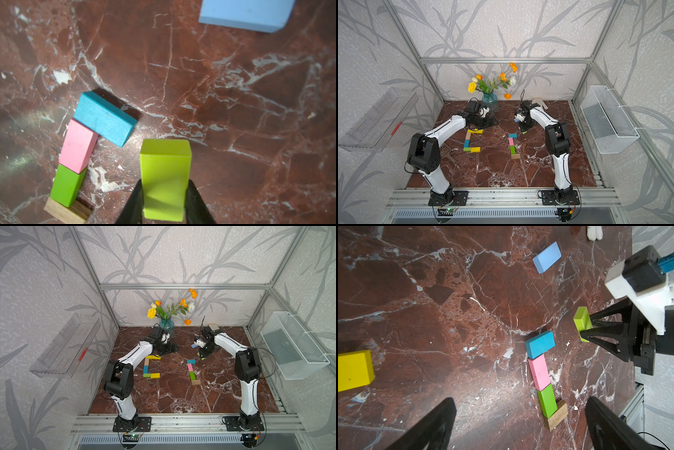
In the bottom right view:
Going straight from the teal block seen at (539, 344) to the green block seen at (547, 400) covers 10.8cm.
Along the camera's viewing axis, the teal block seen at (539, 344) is 25.4cm out.
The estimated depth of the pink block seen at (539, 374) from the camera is 25.7cm.
